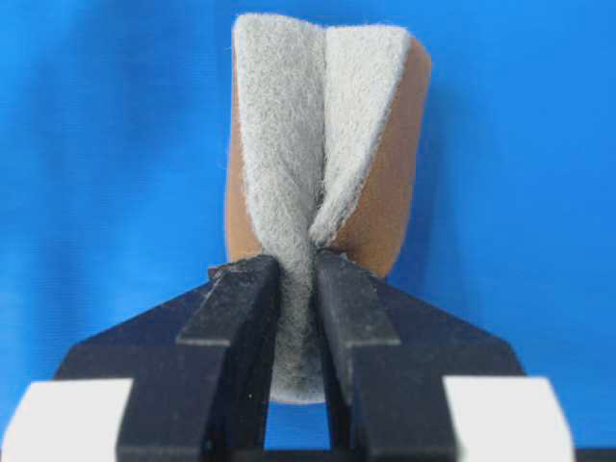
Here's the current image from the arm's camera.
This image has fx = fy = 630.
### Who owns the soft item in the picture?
I can't tell who owns it from the photo.

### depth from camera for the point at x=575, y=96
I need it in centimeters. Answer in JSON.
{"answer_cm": 18.4}

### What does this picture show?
A dark two-fingered gripper is pinching a folded piece of soft, grey and orange-brown material above a blue surface.

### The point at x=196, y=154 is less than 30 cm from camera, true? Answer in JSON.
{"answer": true}

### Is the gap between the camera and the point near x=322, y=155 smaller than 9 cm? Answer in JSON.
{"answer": false}

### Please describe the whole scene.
A black gripper with two fingers reaches in from the bottom of the photo, with white parts at its lower left and right. Between its fingertips is a soft, bunched-up item that is light grey on one side and orange-brown on the other. The background is a plain bright blue surface.

